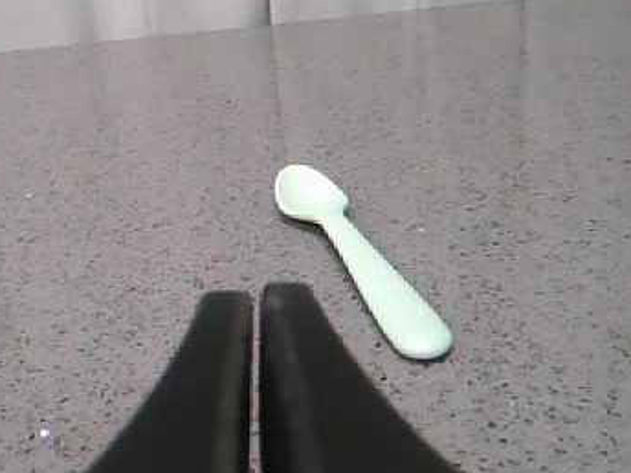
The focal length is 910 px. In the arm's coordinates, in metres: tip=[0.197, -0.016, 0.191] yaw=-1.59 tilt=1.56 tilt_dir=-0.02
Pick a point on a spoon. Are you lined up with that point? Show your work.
Spoon: pixel (365, 264)
Spot straight below the gripper: below the picture
Gap right in the picture ≈ 0.046 m
Gap up in the picture ≈ 0.223 m
Picture right, in the arm's axes = (cos(yaw), sin(yaw)) = (cos(-1.59), sin(-1.59)) = (-0.019, -1.000)
Picture up, in the arm's axes = (-sin(yaw), cos(yaw)) = (1.000, -0.019)
Move = gap right × picture right + gap up × picture up = 0.046 × (-0.019, -1.000) + 0.223 × (1.000, -0.019) = (0.222, -0.050) m
Goal = tip + move = (0.197, -0.016) + (0.222, -0.050) = (0.419, -0.066) m
Length of the move = √(0.222² + (-0.050)²) = 0.228 m
Lined up (within 0.02 m)? 0.228 ≥ 0.02, so no
